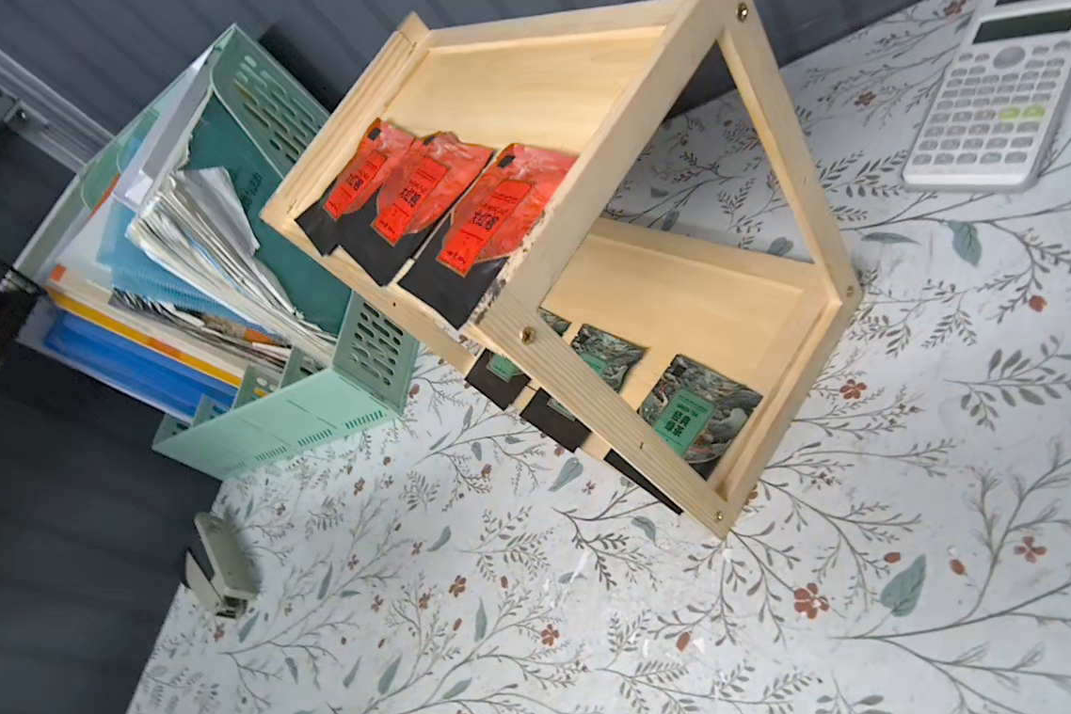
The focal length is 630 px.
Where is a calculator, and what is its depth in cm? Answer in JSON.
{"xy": [992, 118], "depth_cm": 41.9}
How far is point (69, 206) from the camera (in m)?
0.692
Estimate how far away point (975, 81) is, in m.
0.441
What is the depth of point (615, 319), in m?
0.515
